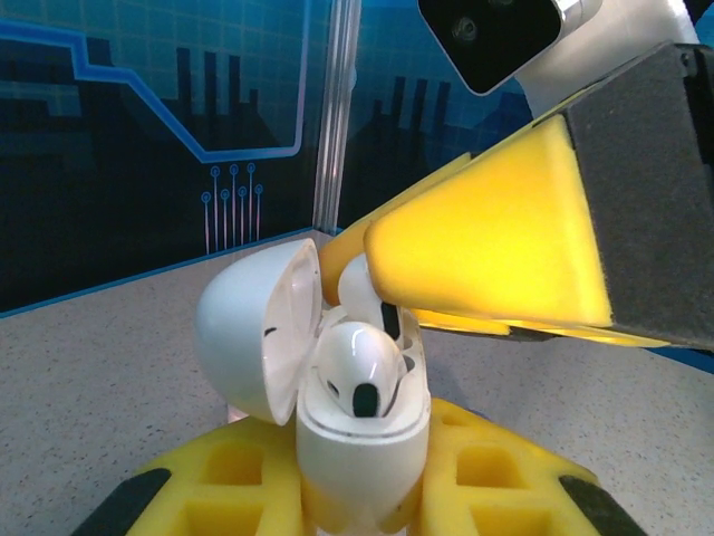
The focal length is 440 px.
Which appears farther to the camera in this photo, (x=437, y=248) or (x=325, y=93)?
(x=325, y=93)

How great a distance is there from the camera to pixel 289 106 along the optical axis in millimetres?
764

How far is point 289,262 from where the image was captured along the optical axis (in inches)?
2.77

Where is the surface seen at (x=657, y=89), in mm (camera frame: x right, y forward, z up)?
(51, 73, 30)

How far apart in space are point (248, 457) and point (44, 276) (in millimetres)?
589

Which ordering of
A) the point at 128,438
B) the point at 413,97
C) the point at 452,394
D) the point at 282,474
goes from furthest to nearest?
the point at 413,97 → the point at 452,394 → the point at 128,438 → the point at 282,474

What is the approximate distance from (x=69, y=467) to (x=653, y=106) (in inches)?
15.38

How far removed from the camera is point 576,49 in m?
0.132

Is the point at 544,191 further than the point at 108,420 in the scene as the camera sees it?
No

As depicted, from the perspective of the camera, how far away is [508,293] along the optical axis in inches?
2.72

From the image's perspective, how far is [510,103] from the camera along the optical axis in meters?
0.670

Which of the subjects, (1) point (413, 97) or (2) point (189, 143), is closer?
(2) point (189, 143)

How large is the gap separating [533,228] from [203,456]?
61 millimetres

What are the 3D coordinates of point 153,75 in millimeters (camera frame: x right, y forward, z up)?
(-264, 558, 249)

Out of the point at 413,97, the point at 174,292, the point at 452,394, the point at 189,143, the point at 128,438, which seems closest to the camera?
the point at 128,438

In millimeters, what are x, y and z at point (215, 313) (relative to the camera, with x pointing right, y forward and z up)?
(-20, 61, -6)

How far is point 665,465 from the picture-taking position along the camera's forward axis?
38.3 centimetres

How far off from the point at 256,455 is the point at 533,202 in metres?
0.059

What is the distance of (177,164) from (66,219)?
0.165 m

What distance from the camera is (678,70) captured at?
0.247ft

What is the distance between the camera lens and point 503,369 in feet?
1.619

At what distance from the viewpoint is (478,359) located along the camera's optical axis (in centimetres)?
50.7

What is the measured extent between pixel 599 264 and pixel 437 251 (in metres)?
0.025
